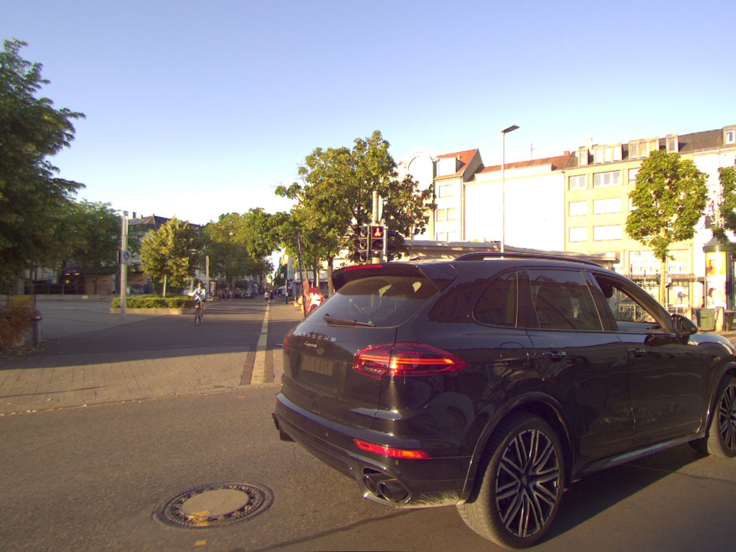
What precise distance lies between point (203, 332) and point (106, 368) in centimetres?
855

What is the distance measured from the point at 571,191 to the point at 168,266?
48.6 meters

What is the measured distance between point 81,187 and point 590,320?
1291 centimetres

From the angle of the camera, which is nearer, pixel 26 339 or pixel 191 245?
pixel 26 339

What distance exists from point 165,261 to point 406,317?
32.8m

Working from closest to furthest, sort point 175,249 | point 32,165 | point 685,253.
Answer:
point 32,165
point 175,249
point 685,253

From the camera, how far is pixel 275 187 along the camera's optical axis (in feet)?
89.2

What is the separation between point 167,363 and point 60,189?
476 centimetres

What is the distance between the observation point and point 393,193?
19.5 metres

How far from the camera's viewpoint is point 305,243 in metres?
26.2

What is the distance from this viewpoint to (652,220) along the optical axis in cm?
1880

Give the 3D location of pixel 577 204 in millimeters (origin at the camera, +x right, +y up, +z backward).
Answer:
(26421, 8585, -57453)

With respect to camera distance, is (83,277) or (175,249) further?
(83,277)

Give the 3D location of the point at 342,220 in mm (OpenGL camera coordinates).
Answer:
(-1037, 2173, -18417)

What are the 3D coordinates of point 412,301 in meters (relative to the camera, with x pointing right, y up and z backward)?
(0.25, -0.14, -2.48)

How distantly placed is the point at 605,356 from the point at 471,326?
1.18 m

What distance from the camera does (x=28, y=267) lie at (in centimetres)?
1150

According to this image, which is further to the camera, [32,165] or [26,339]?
[26,339]

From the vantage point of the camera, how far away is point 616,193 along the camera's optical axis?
54937 mm

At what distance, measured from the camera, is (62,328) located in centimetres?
1735

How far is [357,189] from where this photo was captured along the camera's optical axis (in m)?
17.9

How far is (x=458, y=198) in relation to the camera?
6507cm

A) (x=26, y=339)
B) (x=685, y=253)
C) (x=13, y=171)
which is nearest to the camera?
(x=13, y=171)
